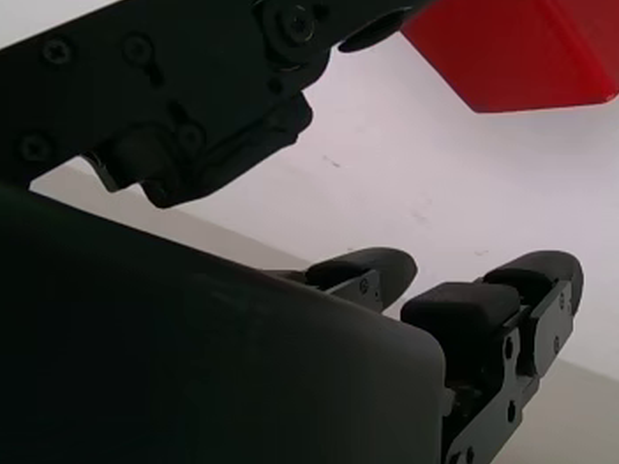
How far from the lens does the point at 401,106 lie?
12.52 inches

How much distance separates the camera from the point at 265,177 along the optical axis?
1.587 ft

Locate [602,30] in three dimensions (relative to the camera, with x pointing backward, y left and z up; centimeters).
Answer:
(-15.7, -7.1, 4.8)

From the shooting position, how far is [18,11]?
0.388 m

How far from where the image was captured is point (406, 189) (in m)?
0.406

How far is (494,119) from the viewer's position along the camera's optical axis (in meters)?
0.295

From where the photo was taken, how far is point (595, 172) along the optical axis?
30.1 centimetres

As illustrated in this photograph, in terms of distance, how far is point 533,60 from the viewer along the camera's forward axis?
0.538 ft

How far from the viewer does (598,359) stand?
0.588m

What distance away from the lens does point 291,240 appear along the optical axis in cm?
61.9
